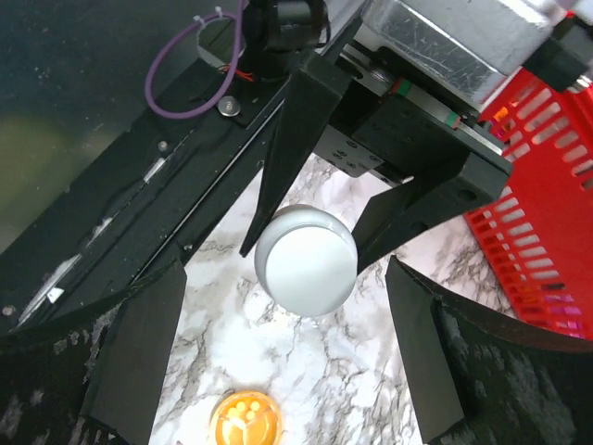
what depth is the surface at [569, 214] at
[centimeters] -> Close to 36.1cm.
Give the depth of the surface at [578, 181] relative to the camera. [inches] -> Depth: 13.4in.
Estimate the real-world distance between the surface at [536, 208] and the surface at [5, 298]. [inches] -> 22.5in
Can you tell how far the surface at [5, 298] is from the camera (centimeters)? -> That's 36.9cm.
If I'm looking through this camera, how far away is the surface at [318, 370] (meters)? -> Around 0.423m.
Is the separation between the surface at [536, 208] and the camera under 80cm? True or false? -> True.
